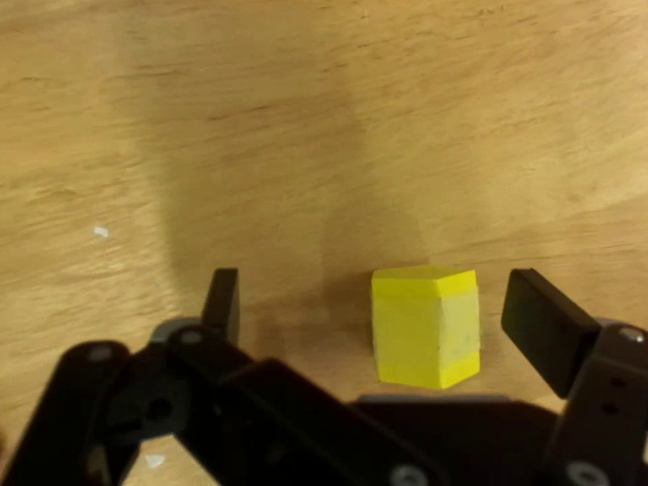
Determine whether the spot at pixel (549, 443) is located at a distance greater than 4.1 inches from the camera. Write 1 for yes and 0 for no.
0
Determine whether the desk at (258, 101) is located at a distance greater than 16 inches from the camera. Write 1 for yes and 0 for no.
0
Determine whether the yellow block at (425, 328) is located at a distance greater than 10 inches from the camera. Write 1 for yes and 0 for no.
0
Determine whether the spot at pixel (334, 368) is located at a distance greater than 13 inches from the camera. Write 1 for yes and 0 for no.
0
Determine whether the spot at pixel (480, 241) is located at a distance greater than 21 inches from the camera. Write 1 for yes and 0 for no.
0
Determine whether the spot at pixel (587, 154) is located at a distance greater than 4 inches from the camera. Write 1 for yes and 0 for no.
1
